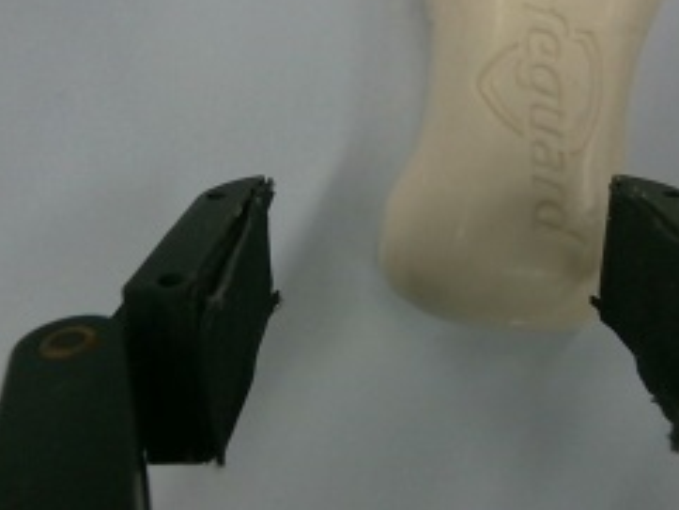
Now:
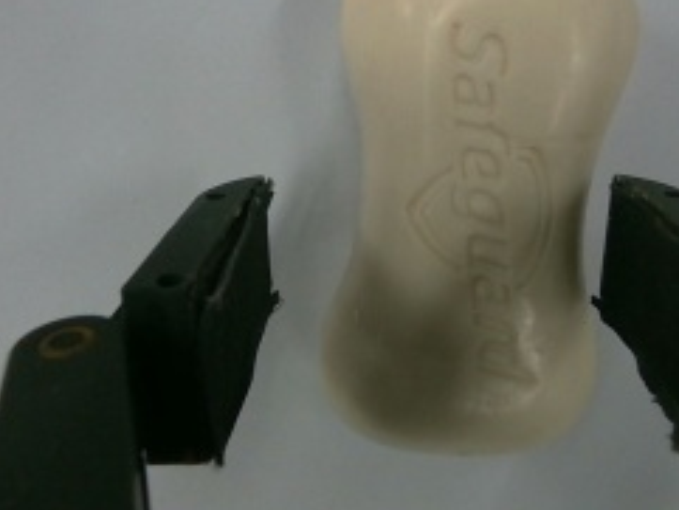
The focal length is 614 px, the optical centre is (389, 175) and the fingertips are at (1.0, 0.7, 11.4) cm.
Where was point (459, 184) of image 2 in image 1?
[524, 59]
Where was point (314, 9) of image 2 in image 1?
out of view
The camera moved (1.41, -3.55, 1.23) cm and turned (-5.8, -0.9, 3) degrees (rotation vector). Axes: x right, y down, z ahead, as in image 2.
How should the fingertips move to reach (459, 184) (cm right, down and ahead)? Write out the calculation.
Match in image 1: (524, 59)
Lens distortion: small
With the camera's turn undone = (524, 59) rotated by (5.8, 0.9, -3) degrees = (530, -15)
Parallax in y = -15 - 184 = -199 px
Pixels from centre = -15 - 175 = -190 px
Depth = (focal length * move down - pixels from centre * move ahead) / parallax = (614 * (-3.55) - (-190) * 1.23) / (-199) = (-2179.7 - (-233.7)) / (-199) = -1946 / (-199) = 9.8 cm
Right of the camera = (x - centre x) * depth / focal length = (459 - 389) * 9.8 / 614 = 1.1 cm
Down from the camera = (y - centre y) * depth / focal length = (184 - 175) * 9.8 / 614 = 0.1 cm
From the fingertips = (right, down, depth) - fingertips = (1.1, 0.1, 9.8) - (1.0, 0.7, 11.4) = (0.1, -0.6, -1.6) cm
Between the fingers? maybe
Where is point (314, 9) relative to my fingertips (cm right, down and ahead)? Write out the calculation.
Match in image 1: out of view, so can't triangulate
Estimated depth: about 12.4 cm
Right of the camera = (x - centre x) * depth / focal length = (314 - 389) * 12.4 / 614 = -1.5 cm
Down from the camera = (y - centre y) * depth / focal length = (9 - 175) * 12.4 / 614 = -3.4 cm
From the fingertips = (right, down, depth) - fingertips = (-1.5, -3.4, 12.4) - (1.0, 0.7, 11.4) = (-2.5, -4.1, 1.0) cm
Between the fingers? no
